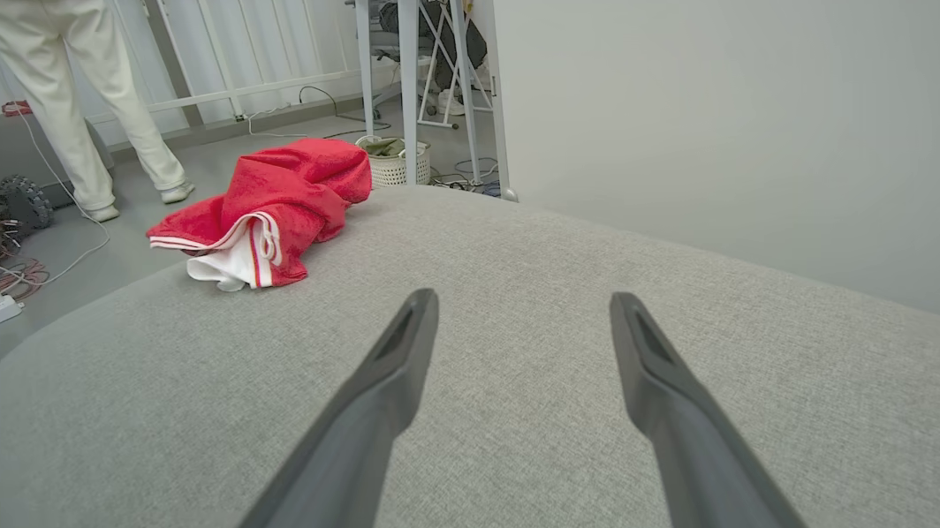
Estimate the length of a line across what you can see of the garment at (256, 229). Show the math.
Actual size ≈ 20.9 cm
Edges: (195, 278), (360, 147)
Size in pixels = √((360 − 195)² + (278 − 147)²) = 211 px
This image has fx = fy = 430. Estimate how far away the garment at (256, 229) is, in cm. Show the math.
Depth = focal length × actual size ÷ size in pixels = 430 × 20.9 ÷ 211 = 42.6 cm
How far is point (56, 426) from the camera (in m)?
0.27
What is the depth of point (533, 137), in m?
0.77
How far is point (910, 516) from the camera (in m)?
0.17
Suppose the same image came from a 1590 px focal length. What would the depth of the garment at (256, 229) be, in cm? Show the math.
Depth = focal length × actual size ÷ size in pixels = 1590 × 20.9 ÷ 211 = 157.5 cm
